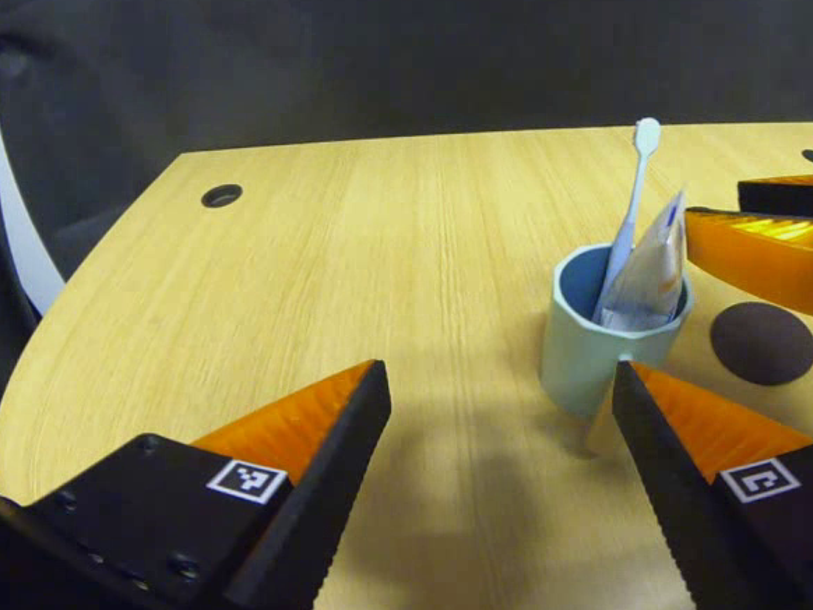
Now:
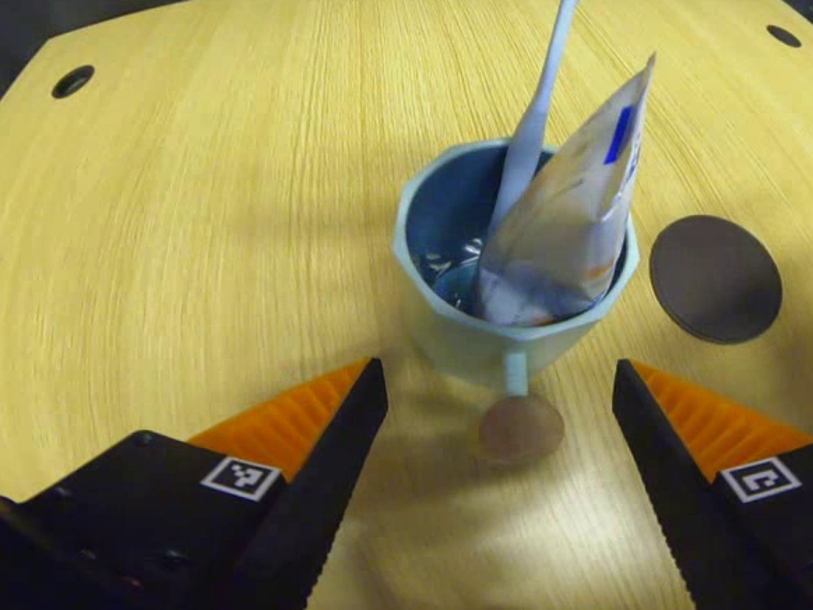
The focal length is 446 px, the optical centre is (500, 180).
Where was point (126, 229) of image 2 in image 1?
[295, 313]
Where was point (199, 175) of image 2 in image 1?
[360, 279]
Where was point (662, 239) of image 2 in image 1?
[721, 316]
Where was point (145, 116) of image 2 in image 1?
[302, 232]
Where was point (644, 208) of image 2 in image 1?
[707, 294]
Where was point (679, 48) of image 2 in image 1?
[726, 182]
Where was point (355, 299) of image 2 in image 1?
[496, 366]
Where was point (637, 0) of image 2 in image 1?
[691, 146]
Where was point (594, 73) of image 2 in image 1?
[660, 207]
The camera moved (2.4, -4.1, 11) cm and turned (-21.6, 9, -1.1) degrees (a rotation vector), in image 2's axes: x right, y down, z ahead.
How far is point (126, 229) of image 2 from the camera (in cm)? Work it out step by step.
In image 1: (295, 313)
Lens distortion: too large to triangulate
Estimated depth ~ 22.7 cm
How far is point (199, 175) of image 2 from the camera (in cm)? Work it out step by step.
In image 1: (360, 279)
Lens distortion: too large to triangulate
Estimated depth ~ 26.8 cm
